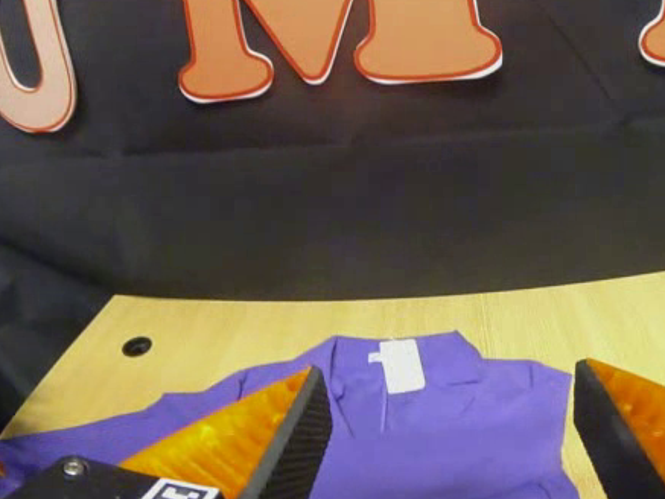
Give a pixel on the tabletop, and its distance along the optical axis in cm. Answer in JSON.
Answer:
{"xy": [642, 312], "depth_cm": 55.9}

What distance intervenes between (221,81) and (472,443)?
50.7 cm

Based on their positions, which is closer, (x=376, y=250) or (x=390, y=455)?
(x=390, y=455)

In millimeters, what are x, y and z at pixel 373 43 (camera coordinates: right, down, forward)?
(34, -224, 432)

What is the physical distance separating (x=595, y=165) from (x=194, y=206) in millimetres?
510

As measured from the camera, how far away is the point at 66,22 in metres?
0.480

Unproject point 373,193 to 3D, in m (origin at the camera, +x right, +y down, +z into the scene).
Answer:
(0.048, -0.074, 0.574)

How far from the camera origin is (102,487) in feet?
0.278

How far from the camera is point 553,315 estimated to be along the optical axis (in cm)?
60.8

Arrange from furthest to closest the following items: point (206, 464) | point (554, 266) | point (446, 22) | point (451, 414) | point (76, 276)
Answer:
point (76, 276) > point (554, 266) > point (451, 414) > point (446, 22) > point (206, 464)

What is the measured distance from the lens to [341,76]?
46.8 cm

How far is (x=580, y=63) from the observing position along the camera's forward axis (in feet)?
1.342

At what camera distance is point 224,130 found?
544 millimetres

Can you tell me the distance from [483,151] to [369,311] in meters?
0.324

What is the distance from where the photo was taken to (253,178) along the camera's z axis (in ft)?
1.924

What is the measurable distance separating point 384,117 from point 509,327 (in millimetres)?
350

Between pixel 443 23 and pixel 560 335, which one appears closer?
pixel 443 23

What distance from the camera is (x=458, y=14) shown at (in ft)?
1.294
